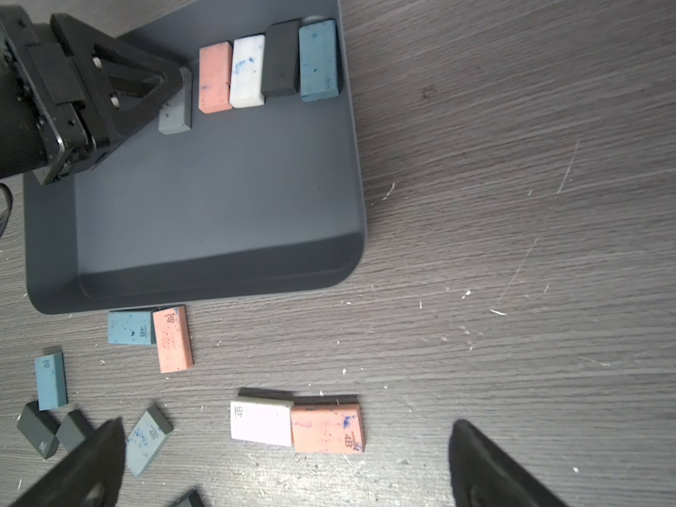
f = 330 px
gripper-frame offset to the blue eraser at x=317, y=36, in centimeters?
1.2 cm right; 10.5 cm up; 19.3 cm forward.
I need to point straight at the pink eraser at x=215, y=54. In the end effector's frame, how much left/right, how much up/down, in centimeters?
6.2 cm left; 9.5 cm up.
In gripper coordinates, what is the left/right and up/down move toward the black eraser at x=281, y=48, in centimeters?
1.2 cm left; 9.8 cm up.
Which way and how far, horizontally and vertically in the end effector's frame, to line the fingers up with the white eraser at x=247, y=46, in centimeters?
3.7 cm left; 10.0 cm up.
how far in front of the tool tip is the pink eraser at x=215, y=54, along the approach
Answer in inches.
Approx. 8.5 in.
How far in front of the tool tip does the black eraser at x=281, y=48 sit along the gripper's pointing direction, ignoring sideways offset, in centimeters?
Approx. 19.9 cm.
